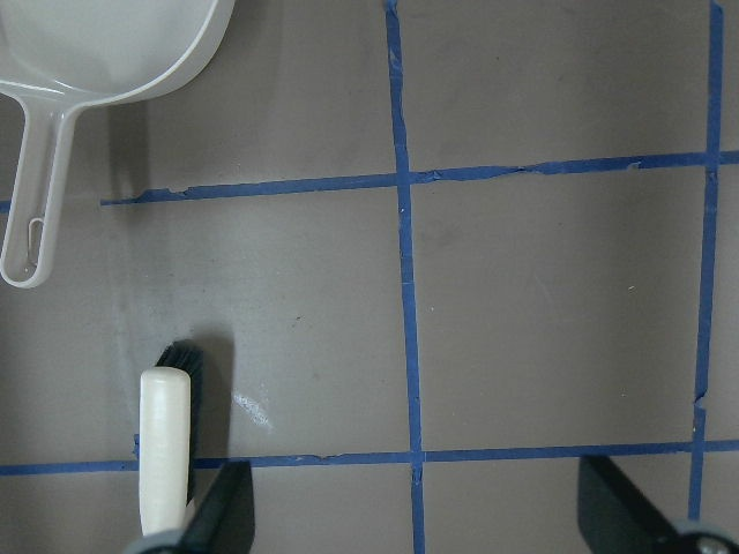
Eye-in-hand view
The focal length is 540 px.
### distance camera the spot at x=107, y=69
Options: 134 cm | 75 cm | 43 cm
43 cm

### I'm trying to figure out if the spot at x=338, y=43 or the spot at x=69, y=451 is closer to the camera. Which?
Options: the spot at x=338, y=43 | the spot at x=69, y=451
the spot at x=338, y=43

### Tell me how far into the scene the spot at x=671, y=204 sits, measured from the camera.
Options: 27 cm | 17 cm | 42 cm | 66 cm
42 cm

